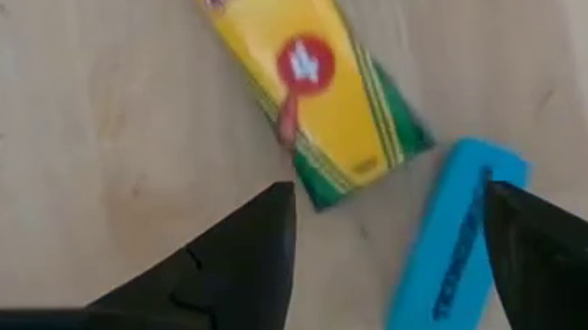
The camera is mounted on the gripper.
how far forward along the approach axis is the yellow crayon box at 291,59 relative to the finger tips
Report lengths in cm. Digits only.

3.4

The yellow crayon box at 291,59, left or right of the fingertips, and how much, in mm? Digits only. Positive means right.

-22

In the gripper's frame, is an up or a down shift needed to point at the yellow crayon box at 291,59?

up

